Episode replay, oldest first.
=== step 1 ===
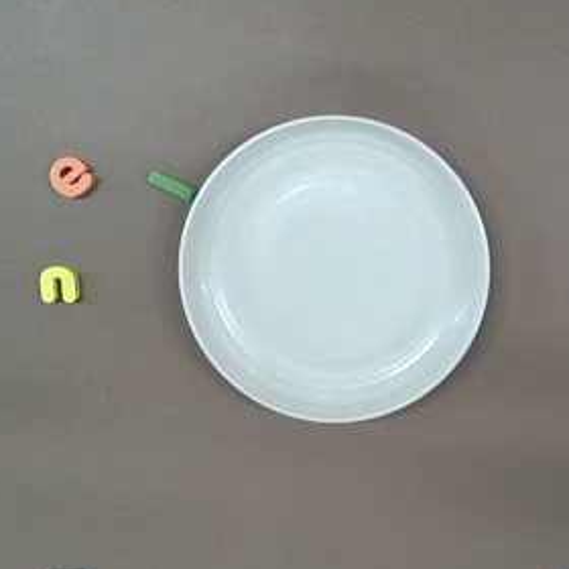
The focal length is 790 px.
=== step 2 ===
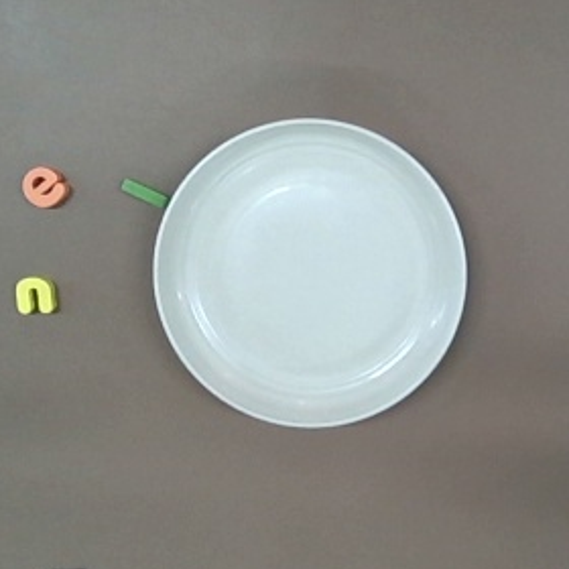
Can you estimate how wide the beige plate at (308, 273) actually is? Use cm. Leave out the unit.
19.9

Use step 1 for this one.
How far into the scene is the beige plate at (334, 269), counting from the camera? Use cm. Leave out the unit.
52.1

